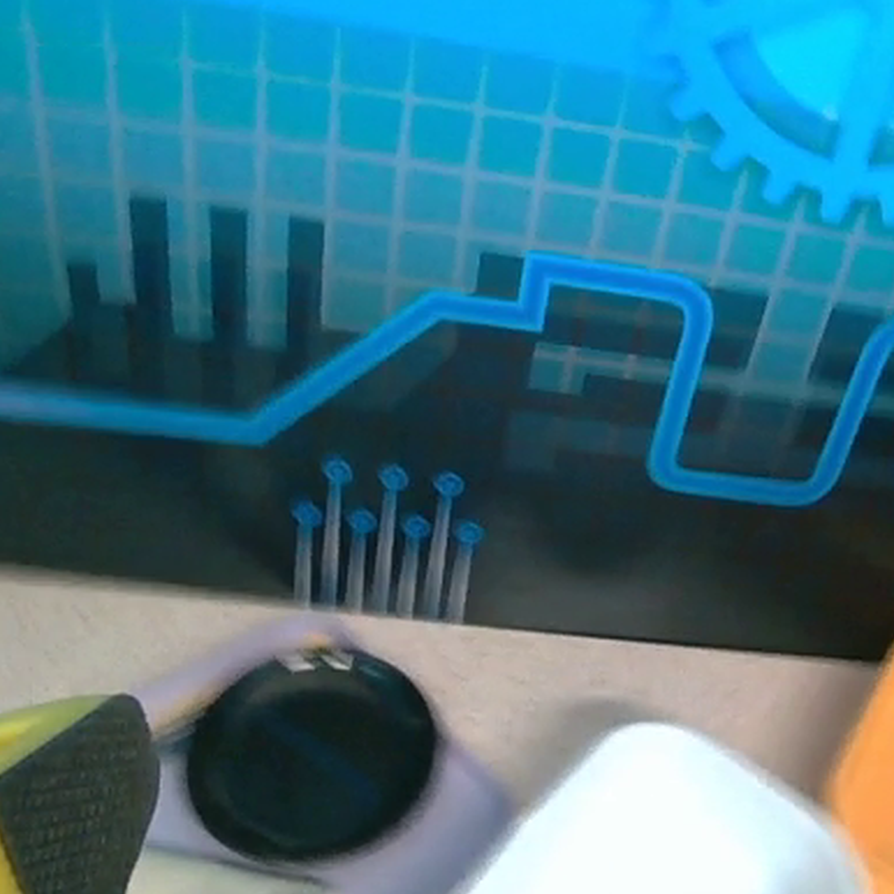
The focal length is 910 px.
Edge to edge, the small black pan at x=311, y=753 spans 5.7 inches.
The distance from the white tray at x=642, y=858 to the small black pan at x=311, y=753 is 8.1 inches.
